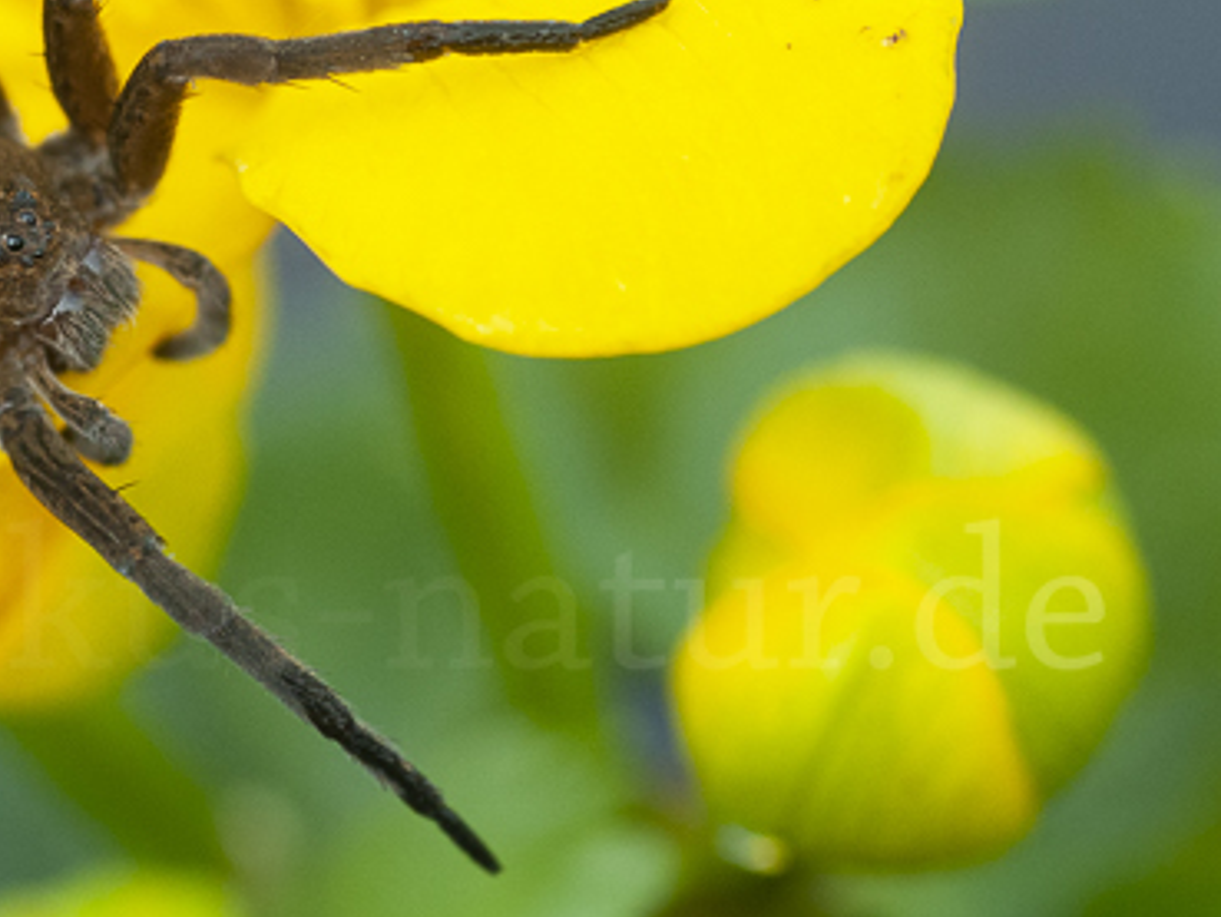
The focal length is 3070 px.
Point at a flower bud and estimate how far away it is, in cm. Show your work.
Pixel: (904, 614)
Opposite edges: (825, 859), (991, 382)
Size in the image = √((991 − 825)² + (859 − 382)²) = 505 px
True size ≈ 1.2 cm
Depth = focal length × true size ÷ size in the image = 3070 × 1.2 ÷ 505 = 7.3 cm
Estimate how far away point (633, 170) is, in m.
0.07
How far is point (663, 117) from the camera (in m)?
0.07
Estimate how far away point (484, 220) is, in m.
0.07
